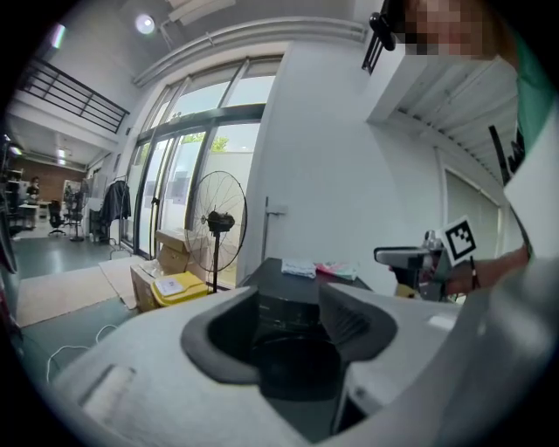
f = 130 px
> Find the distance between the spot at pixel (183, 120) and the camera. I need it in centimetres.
153.2 centimetres
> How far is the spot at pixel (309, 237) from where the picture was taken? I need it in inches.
45.7 inches
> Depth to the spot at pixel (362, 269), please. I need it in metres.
1.112 metres
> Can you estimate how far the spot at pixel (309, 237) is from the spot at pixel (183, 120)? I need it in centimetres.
263.2 centimetres
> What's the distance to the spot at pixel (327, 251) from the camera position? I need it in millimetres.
1144 millimetres
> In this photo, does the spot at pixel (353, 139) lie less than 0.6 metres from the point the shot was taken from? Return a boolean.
false
